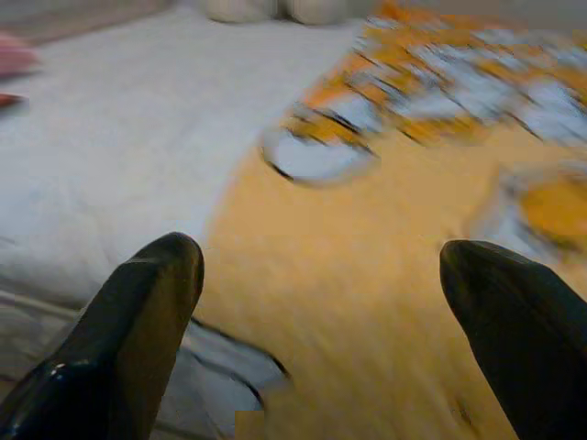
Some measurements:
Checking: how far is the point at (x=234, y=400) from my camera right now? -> Roughly 369 mm.
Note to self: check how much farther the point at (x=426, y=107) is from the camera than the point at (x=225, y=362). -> Roughly 229 mm.
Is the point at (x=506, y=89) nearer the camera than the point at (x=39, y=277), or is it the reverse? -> The point at (x=39, y=277).
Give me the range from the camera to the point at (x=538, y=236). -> Roughly 337 mm.
